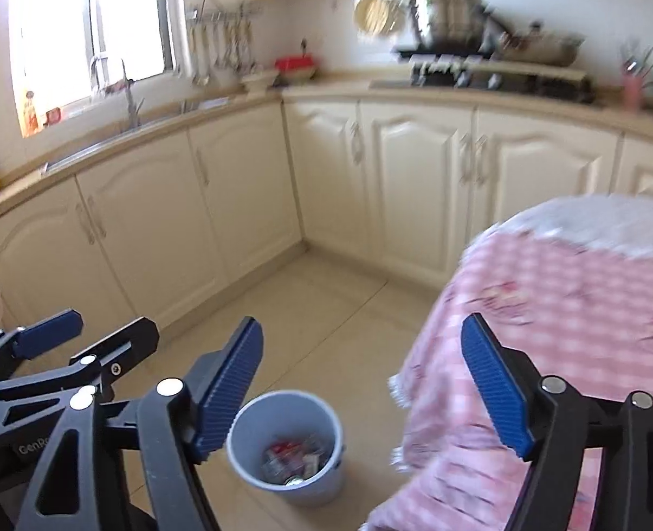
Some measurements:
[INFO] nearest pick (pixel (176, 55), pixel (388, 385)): pixel (388, 385)
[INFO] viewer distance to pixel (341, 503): 69.4 cm
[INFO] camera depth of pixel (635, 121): 46.2 cm
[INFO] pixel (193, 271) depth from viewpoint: 123.9 cm
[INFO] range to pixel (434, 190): 99.1 cm
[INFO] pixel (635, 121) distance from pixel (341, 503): 116.8 cm
